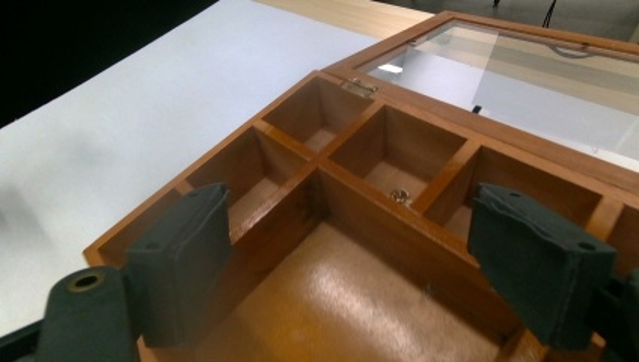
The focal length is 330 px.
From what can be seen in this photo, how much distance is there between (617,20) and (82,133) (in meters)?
1.652

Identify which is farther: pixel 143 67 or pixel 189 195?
pixel 143 67

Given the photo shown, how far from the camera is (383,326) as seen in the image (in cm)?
17.4

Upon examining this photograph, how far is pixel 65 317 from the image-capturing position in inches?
2.09

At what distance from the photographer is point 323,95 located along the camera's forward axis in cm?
25.1

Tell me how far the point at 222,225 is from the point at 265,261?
0.114m

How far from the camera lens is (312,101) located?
9.91 inches

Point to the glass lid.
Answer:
[511, 71]

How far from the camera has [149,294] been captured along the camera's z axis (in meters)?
0.065

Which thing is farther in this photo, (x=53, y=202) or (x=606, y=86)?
(x=53, y=202)

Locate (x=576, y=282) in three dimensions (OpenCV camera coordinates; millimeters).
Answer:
(49, 20, 62)

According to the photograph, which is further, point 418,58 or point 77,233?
point 418,58

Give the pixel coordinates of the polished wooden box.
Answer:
[362, 300]

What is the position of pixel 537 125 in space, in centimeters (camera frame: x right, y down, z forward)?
(15.5, -3.9, 23.1)

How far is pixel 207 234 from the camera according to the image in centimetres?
7.8

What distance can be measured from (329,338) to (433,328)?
0.179ft

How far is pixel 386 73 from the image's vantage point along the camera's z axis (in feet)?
0.858

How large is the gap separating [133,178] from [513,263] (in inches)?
11.80

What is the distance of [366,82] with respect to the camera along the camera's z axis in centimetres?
22.8
